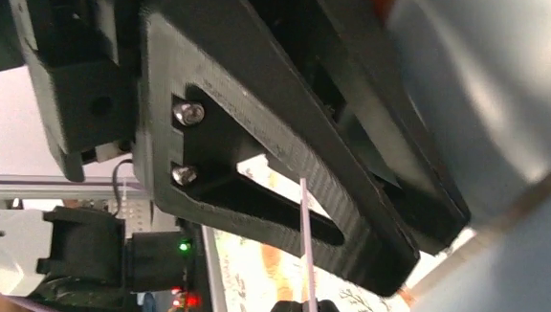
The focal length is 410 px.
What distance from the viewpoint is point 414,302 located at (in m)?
0.134

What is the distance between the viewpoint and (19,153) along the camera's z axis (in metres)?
0.681

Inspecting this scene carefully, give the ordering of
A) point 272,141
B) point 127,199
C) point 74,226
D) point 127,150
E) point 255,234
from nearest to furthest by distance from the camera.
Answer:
point 272,141
point 255,234
point 127,150
point 74,226
point 127,199

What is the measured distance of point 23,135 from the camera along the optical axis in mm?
659

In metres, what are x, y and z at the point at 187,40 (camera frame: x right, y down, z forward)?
(-0.018, -0.023, 0.085)

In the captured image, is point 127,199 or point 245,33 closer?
point 245,33

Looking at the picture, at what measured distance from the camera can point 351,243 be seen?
3.42 inches

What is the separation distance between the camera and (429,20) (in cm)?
13.5

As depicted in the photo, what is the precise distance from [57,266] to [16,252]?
3.2cm

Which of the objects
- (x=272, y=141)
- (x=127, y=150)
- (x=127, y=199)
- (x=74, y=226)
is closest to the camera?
(x=272, y=141)

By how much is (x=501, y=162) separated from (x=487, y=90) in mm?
21

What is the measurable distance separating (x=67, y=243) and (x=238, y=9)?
0.340 metres

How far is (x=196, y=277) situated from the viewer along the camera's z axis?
1.342 feet

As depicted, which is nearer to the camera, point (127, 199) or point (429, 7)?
point (429, 7)

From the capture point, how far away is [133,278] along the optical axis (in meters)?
0.400

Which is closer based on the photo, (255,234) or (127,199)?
(255,234)

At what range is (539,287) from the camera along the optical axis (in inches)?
3.66

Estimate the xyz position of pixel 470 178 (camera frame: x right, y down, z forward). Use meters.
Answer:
(0.057, 0.006, 0.115)

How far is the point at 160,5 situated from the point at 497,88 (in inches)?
3.43

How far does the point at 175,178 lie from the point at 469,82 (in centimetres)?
8.8

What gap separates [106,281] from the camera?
37.3 cm

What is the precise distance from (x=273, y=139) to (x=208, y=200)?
0.117ft

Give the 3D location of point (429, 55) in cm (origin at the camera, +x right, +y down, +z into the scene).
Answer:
(5.1, -3.3, 13.3)
